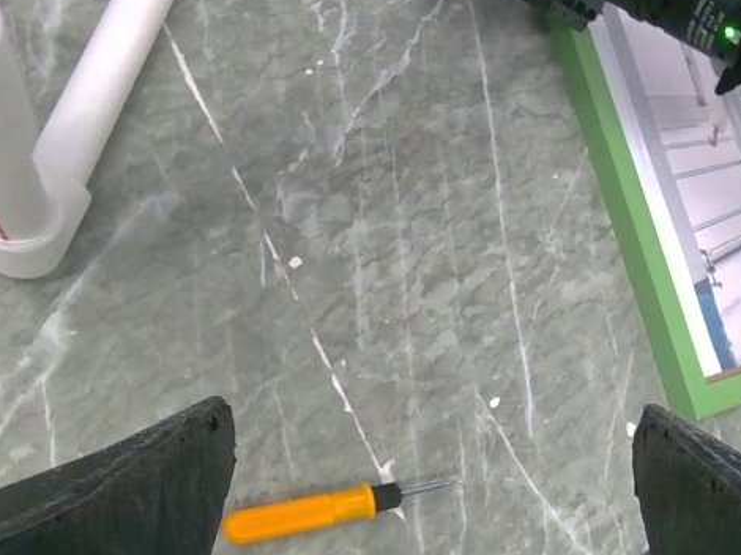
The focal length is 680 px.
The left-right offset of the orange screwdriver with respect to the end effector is 6 centimetres to the left.
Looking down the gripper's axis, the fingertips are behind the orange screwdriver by 6 centimetres.
